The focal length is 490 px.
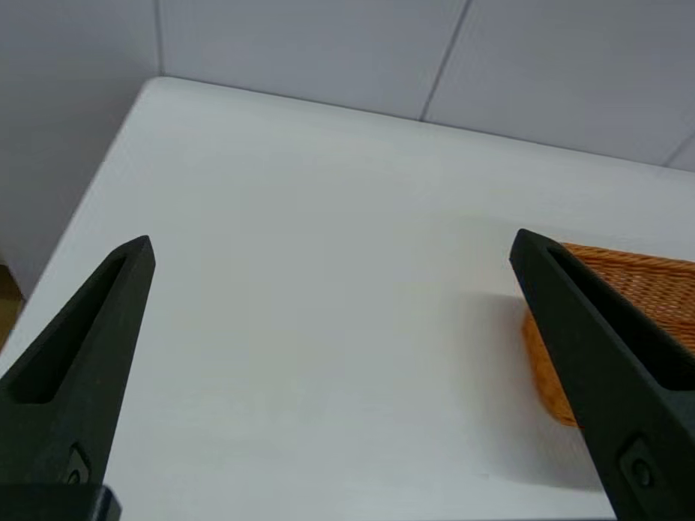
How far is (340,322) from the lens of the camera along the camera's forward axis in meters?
0.500

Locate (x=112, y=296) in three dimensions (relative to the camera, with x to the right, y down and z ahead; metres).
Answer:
(-0.046, 0.007, 0.092)

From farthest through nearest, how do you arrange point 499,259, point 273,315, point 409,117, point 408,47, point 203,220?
point 409,117, point 408,47, point 499,259, point 203,220, point 273,315

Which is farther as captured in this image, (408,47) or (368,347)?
(408,47)

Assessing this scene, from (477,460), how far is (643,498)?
39.7 centimetres

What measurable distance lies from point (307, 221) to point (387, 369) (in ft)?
0.659

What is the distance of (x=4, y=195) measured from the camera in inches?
36.77

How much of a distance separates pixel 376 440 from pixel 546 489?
160 millimetres

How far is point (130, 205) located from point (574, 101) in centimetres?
64.0

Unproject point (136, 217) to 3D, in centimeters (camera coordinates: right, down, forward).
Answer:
(-23.5, -4.9, 52.1)

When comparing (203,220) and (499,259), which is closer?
(203,220)

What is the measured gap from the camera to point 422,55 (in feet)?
2.234

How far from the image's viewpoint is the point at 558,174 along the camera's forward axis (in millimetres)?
759

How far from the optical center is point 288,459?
15.82 inches

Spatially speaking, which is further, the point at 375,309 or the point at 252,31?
the point at 252,31

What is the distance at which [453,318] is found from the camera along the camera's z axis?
0.539 m

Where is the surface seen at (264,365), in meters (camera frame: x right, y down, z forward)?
(-0.079, 0.099, 0.449)

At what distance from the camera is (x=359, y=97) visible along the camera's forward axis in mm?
733

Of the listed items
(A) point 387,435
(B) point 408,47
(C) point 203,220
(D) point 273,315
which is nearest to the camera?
(A) point 387,435

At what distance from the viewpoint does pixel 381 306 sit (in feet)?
1.723

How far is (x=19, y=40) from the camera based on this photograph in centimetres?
67.5

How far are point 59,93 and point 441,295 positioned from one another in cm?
67.4

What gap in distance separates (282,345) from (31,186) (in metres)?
0.756
